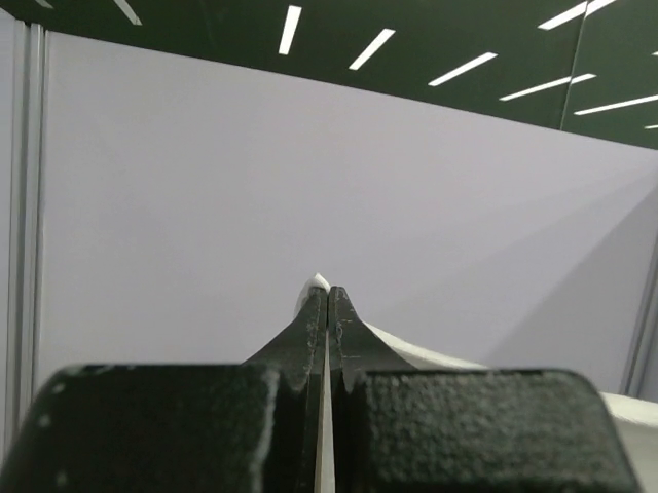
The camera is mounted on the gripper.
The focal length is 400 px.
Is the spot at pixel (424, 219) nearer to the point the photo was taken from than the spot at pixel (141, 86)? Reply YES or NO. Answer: NO.
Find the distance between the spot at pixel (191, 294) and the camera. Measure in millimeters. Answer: 657 millimeters.
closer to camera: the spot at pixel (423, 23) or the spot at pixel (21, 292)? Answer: The spot at pixel (21, 292).
